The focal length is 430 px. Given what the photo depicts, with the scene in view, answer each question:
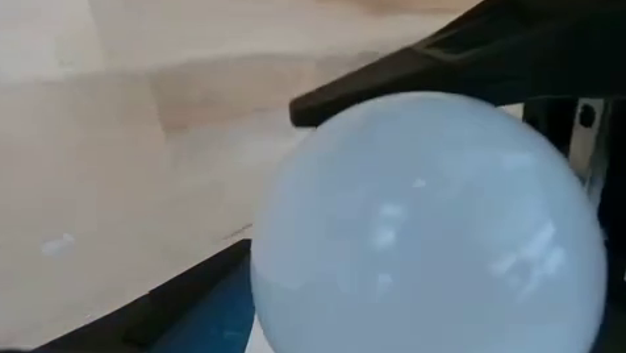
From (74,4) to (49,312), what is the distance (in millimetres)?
108

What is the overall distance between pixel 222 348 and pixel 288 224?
3.1cm

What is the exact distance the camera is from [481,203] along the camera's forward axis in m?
0.059

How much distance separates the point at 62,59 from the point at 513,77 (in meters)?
0.148

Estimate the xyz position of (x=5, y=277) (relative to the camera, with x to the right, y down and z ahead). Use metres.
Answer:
(-0.099, 0.033, 0.144)

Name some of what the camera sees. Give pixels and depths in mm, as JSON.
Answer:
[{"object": "globe", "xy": [428, 254], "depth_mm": 61}]

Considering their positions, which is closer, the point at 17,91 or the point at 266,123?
the point at 17,91

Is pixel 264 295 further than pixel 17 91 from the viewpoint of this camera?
No

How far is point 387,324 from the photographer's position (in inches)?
2.58

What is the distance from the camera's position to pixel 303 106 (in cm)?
9.4

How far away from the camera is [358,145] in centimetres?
6.8

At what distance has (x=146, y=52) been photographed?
176 mm

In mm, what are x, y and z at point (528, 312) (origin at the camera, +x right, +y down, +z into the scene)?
(31, 20, 59)

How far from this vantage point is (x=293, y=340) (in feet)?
0.236

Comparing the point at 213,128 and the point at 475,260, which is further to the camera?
the point at 213,128

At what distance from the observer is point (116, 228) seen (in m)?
0.167

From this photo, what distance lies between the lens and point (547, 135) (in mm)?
126
